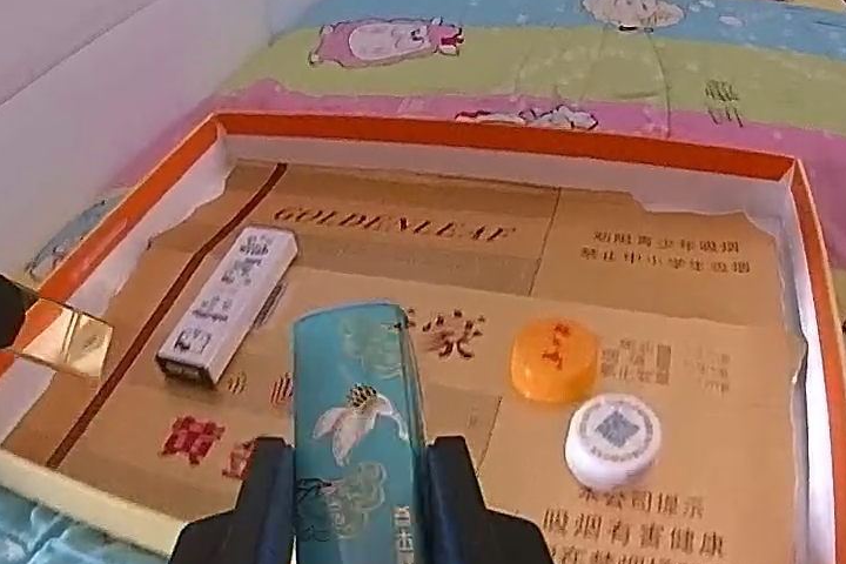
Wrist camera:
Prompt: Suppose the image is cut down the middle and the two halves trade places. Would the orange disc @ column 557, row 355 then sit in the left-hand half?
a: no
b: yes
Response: b

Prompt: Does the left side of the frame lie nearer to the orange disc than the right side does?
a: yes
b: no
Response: b

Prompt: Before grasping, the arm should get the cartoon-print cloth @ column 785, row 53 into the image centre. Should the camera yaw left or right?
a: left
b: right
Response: b

